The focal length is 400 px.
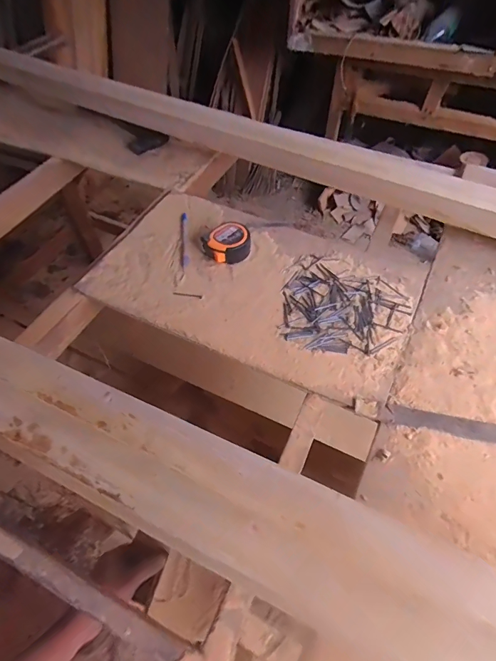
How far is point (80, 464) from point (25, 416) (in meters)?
0.082

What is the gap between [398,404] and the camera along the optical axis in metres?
0.534

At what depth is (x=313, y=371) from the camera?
56.6 centimetres

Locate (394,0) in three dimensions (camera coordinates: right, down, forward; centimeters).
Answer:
(53.3, -120.3, 146.1)

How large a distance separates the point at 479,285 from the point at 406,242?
1295 mm

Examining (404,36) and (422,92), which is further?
(422,92)

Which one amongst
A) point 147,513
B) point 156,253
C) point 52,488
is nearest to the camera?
point 147,513

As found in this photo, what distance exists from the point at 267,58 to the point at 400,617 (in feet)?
7.022

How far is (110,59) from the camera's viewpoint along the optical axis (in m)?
2.099

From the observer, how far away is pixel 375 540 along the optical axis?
34.4 centimetres

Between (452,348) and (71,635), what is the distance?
0.616 m

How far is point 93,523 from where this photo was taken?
1.167 m

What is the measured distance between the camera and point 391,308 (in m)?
0.632

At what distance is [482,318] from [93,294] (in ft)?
2.020

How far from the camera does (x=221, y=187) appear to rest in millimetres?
2102

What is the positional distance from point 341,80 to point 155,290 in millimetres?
1443

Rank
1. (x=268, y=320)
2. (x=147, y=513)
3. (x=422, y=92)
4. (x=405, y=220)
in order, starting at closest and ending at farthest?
(x=147, y=513), (x=268, y=320), (x=422, y=92), (x=405, y=220)

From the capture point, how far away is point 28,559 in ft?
1.462

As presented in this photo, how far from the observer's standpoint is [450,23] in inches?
54.12

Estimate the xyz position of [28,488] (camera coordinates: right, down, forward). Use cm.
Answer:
(-67.4, 48.5, 123.3)

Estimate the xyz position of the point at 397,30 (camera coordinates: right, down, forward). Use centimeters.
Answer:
(52.7, -106.1, 141.7)

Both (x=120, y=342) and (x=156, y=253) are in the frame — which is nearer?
(x=156, y=253)

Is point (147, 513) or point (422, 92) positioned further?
point (422, 92)
